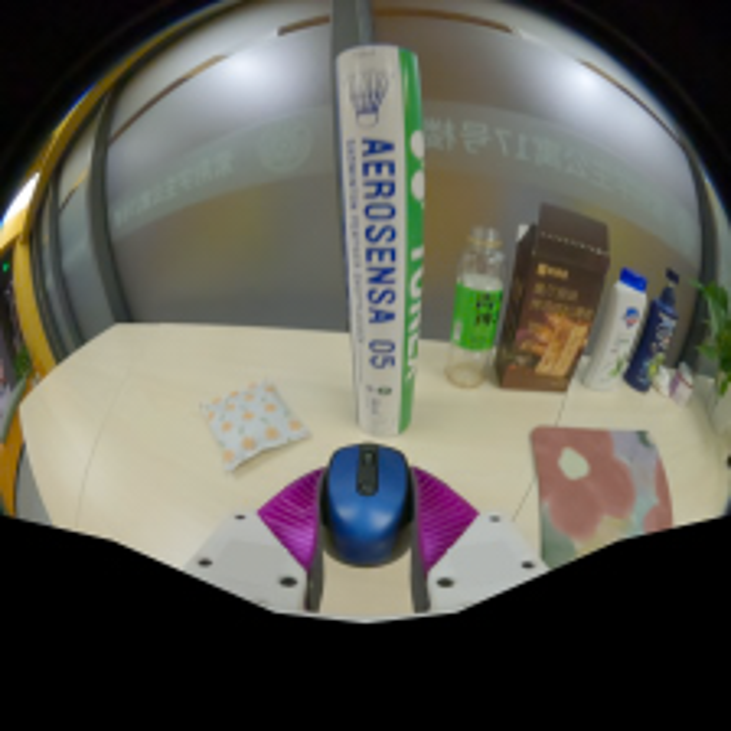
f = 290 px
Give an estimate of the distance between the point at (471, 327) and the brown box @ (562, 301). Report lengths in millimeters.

Around 125 millimeters

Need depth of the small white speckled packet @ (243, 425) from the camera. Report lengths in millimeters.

Around 302 millimeters

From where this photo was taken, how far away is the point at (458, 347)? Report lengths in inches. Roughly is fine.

Around 14 inches

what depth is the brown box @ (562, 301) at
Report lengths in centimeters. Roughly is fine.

Around 28 centimeters

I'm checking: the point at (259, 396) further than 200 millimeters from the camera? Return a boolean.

True

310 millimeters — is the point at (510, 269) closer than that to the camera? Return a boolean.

False

